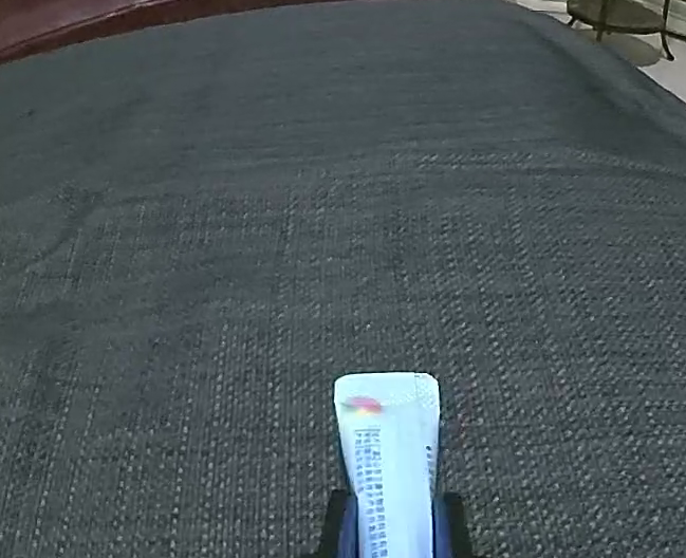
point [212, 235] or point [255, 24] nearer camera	Point [212, 235]
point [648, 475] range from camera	13 centimetres
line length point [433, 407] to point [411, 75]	24 centimetres
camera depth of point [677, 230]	20 centimetres
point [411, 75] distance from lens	33 centimetres
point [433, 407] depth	13 centimetres
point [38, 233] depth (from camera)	22 centimetres
